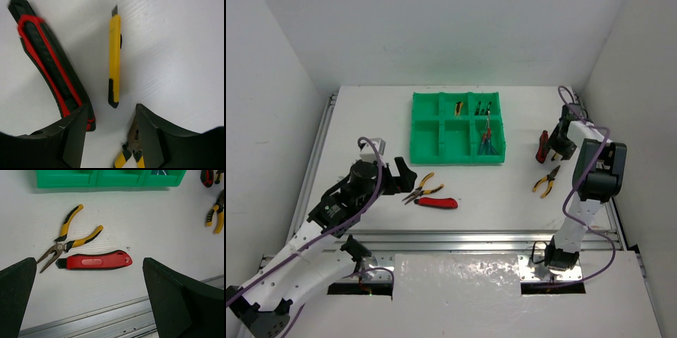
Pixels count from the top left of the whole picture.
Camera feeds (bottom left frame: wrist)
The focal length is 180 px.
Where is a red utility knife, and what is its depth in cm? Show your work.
Pixel: (95, 261)
Endpoints: (57, 265), (130, 258)
Apparent size = √((130 - 57)² + (265 - 258)²) = 73 px
Real size ≈ 15.5 cm
Distance = focal length · real size / apparent size = 180 · 15.5 / 73 = 38.2 cm
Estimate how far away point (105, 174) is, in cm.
37.2
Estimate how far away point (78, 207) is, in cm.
37.1
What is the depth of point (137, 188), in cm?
45.5
